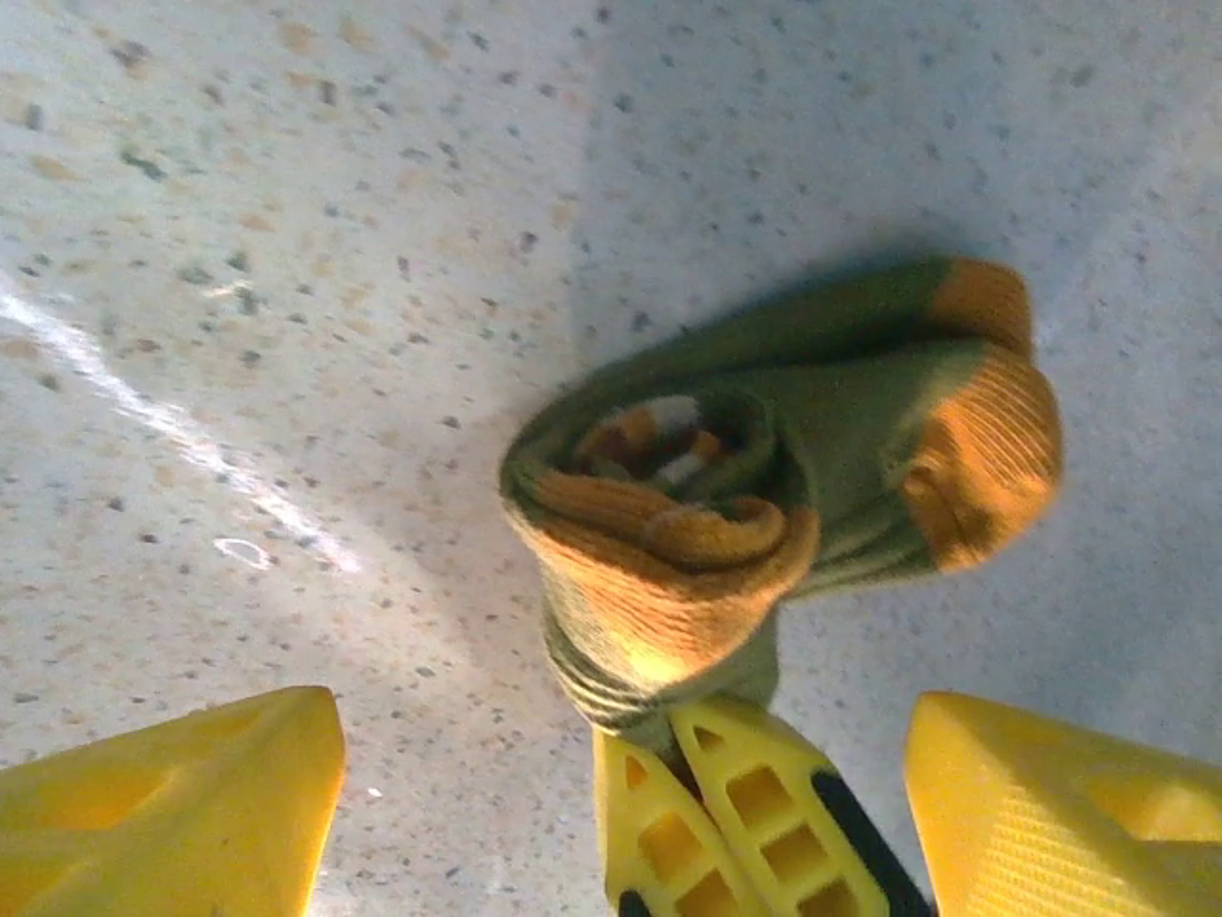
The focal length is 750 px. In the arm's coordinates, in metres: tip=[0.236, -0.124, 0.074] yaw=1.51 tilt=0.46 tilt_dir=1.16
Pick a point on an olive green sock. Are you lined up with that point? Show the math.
Olive green sock: at (802, 449)
Going straight down, the gripper lands at: (518, 532)
Error right in the picture: about 0.060 m
Error up in the picture: about -0.003 m
Picture right, in the arm's axes = (cos(yaw), sin(yaw)) = (cos(1.51), sin(1.51)) = (0.061, 0.998)
Picture up, in the arm's axes = (-sin(yaw), cos(yaw)) = (-0.998, 0.061)
Move = error right * picture right + error up * picture up = 0.060 * (0.061, 0.998) + (-0.003) * (-0.998, 0.061) = (0.007, 0.060) m
Goal = tip + move = (0.236, -0.124) + (0.007, 0.060) = (0.243, -0.064) m
Distance to move = sqrt(0.007^2 + 0.060^2) = 0.060 m
Lined up (within 0.02 m)? 0.060 >= 0.02, so no
